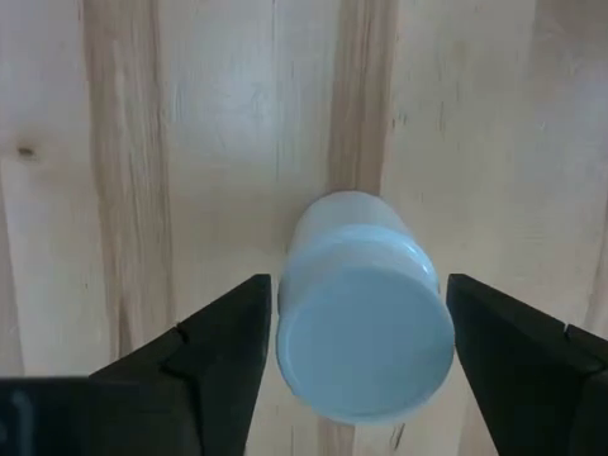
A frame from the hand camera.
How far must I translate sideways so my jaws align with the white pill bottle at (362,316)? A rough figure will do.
4mm left.
